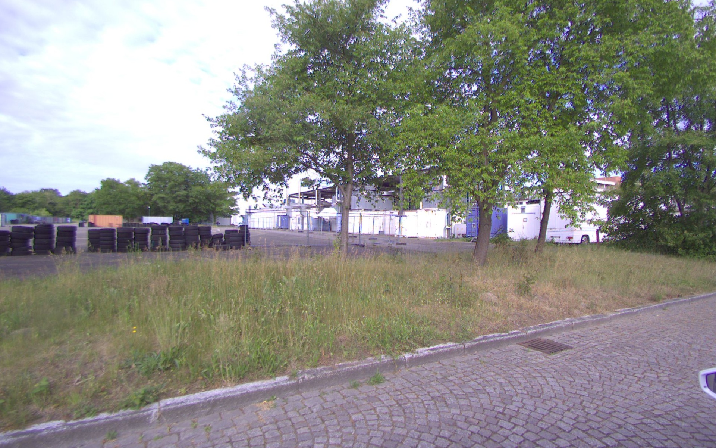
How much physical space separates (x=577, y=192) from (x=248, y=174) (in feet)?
27.6

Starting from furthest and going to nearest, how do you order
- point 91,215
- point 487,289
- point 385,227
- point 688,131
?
point 91,215 → point 385,227 → point 688,131 → point 487,289

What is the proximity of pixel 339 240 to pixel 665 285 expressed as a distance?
25.9ft

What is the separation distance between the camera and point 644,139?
13.3 m

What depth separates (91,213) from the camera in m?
79.2

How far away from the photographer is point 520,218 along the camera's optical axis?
95.3 feet

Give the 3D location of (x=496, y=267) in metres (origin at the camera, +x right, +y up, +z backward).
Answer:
(3.17, -0.92, -8.55)

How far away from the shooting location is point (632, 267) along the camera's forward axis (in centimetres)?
1019

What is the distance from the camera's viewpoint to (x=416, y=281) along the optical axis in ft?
23.5

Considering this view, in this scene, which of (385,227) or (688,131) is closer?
(688,131)

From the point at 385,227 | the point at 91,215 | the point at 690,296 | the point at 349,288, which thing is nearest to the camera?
the point at 349,288

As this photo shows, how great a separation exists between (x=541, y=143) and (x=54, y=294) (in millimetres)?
8864

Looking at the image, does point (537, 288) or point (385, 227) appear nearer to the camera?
point (537, 288)

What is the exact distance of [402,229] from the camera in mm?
38525

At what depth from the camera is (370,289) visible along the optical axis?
6.10m

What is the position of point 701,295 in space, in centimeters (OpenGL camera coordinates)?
(779, -151, -839)

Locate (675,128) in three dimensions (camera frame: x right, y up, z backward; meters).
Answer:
(11.33, 3.39, -13.19)

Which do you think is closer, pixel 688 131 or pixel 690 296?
pixel 690 296

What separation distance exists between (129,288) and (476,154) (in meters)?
8.73

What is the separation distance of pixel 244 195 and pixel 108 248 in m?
9.80

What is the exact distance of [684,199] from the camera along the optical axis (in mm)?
12735

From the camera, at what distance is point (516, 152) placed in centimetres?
826

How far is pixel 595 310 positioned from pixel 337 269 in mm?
4549
